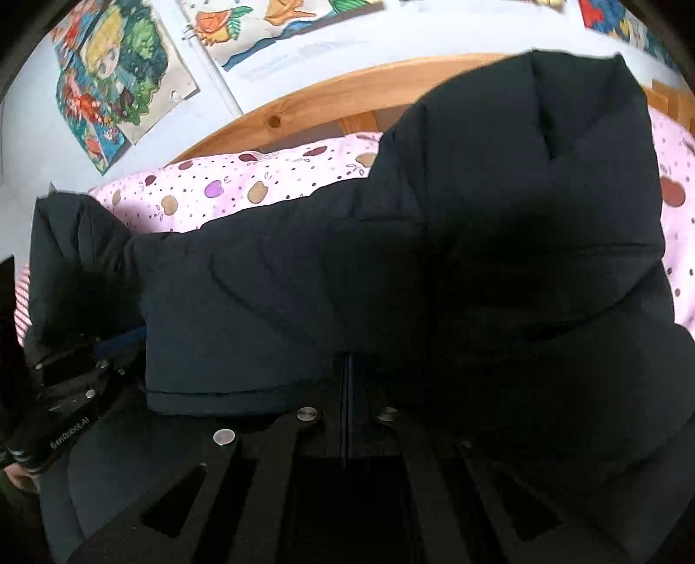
**Question:** i need the depth for the surface at 314,67
**Answer:** The z-distance from the camera to the surface at 314,67 is 26.4 cm.

**Question:** Distance, the surface at 140,269 to the surface at 327,108?
**Answer:** The surface at 140,269 and the surface at 327,108 are 26.7 cm apart.

**Question:** How far is the surface at 218,114 from where the picture was taken?
**Answer:** The distance from the camera to the surface at 218,114 comes out to 33.5 cm.

**Question:** Assess if the surface at 421,241 is at a larger distance from the camera than the surface at 140,269. True or false?
**Answer:** False

